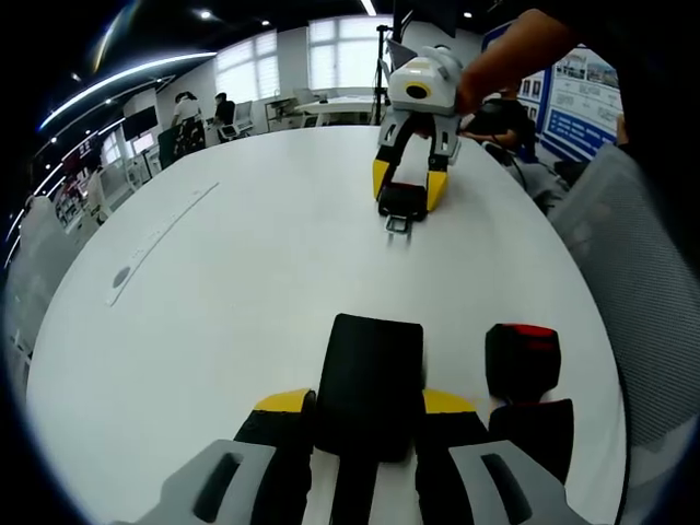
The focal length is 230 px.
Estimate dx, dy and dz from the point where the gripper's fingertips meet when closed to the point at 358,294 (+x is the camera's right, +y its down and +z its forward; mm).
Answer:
(-4, -45, 72)

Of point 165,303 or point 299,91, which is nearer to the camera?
point 165,303

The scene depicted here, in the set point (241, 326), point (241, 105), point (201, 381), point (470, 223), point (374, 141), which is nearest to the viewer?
point (201, 381)

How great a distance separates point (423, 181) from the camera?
1.082 ft

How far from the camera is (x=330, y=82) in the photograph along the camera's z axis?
2.84 metres

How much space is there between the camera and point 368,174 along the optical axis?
1.133 feet

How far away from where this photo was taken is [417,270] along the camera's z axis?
204mm

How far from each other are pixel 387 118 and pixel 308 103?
213.1cm

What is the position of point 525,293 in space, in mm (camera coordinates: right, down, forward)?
(160, 15, 182)

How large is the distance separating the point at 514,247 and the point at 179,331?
1.186 ft

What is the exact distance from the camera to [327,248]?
22.6 centimetres

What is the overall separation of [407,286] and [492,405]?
0.12 meters

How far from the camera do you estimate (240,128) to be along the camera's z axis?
2772 millimetres

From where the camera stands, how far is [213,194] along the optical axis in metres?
0.34

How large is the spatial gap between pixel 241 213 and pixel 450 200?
29.0 centimetres

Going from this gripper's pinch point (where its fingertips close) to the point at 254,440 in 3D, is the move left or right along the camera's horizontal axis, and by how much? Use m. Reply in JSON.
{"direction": "left", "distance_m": 0.040}

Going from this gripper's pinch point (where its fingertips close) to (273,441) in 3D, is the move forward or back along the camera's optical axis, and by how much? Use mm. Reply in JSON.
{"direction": "back", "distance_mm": 54}

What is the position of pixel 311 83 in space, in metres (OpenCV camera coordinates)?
(-0.826, -3.333, 2.849)

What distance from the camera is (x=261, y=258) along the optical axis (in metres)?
0.22

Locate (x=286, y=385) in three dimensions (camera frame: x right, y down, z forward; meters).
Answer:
(-0.049, 0.072, 0.137)

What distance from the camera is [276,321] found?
0.17 m

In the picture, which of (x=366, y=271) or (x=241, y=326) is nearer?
(x=241, y=326)

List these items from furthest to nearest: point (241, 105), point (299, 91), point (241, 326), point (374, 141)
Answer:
point (241, 105)
point (299, 91)
point (374, 141)
point (241, 326)

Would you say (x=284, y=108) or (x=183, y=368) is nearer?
(x=183, y=368)

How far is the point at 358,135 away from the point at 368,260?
19.54 inches

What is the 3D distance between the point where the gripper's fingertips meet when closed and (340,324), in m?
0.04

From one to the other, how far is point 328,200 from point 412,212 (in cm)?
11.3
